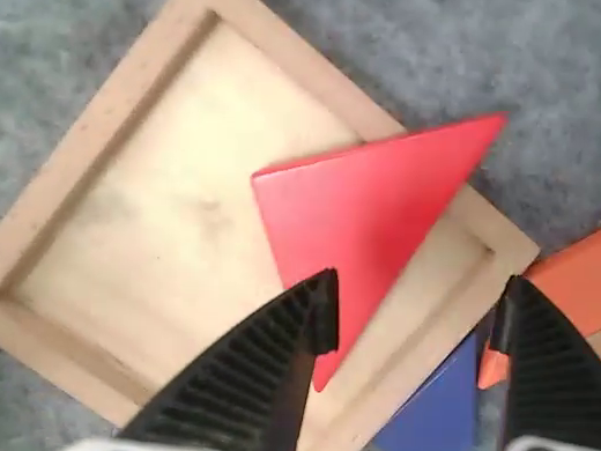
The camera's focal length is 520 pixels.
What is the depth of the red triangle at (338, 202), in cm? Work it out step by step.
Actual size ≈ 4.4 cm
Edge pixels: (283, 165), (411, 253)
Apparent size = sqrt((411 - 283)^2 + (253 - 165)^2) = 155 px
Depth = focal length * actual size / apparent size = 520 * 4.4 / 155 = 14.8 cm
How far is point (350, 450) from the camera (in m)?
0.162
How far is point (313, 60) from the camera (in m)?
0.141
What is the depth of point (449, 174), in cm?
14.6
